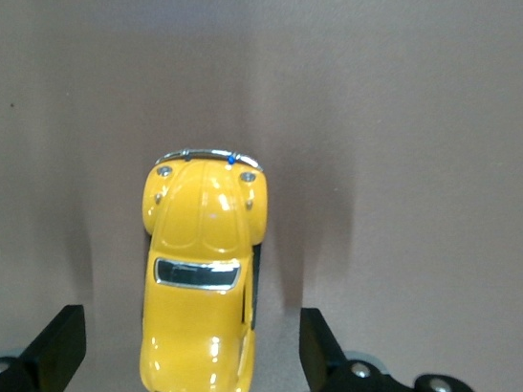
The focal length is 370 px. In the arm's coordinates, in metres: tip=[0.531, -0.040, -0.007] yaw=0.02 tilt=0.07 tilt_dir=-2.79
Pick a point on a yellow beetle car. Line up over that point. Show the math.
Yellow beetle car: at (204, 207)
Where the gripper would land: (196, 315)
Error right in the image ≈ 0.007 m
Error up in the image ≈ 0.056 m
Image right, in the arm's axes = (cos(yaw), sin(yaw)) = (cos(0.02), sin(0.02)) = (1.000, 0.020)
Image up, in the arm's axes = (-sin(yaw), cos(yaw)) = (-0.020, 1.000)
Move = error right × image right + error up × image up = 0.007 × (1.000, 0.020) + 0.056 × (-0.020, 1.000) = (0.006, 0.056) m
Goal = tip + move = (0.531, -0.040) + (0.006, 0.056) = (0.537, 0.016) m
Distance to move = √(0.006² + 0.056²) = 0.056 m
Lined up to begin with (within 0.02 m)? 0.056 ≥ 0.02, so no
